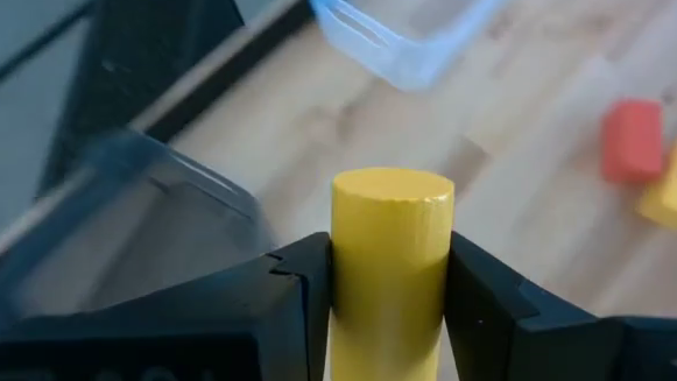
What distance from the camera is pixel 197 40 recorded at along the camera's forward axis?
730 mm

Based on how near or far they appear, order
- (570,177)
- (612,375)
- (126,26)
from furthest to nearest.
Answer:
(126,26), (570,177), (612,375)

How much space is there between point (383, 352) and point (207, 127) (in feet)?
1.038

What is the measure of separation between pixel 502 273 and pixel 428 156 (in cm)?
25.9

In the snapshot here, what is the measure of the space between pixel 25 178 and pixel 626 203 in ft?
5.513

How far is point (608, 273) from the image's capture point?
0.942 ft

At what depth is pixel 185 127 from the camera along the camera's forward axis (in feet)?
1.183

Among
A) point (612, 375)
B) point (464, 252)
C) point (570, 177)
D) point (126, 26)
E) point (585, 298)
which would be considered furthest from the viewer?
point (126, 26)

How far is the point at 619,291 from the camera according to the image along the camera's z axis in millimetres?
282

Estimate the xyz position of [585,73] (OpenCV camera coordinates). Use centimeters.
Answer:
(22.7, -10.7, 33.8)

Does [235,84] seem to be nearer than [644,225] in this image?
No

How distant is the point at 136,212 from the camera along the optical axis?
0.339 m

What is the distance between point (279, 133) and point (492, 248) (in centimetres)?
21.1

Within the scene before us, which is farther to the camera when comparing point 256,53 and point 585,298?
point 256,53

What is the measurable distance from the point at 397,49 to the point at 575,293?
234 mm

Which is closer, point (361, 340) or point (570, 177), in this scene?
point (361, 340)

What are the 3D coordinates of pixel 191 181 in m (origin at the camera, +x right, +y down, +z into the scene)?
(-0.132, -0.008, 0.343)

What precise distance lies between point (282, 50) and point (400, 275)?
0.338 meters

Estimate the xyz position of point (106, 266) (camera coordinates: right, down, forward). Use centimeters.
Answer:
(-19.9, 6.5, 32.8)

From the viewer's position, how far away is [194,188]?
34.2 centimetres

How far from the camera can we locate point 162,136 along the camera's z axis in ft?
1.160

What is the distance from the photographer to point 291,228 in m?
0.324

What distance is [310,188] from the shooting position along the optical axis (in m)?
0.332
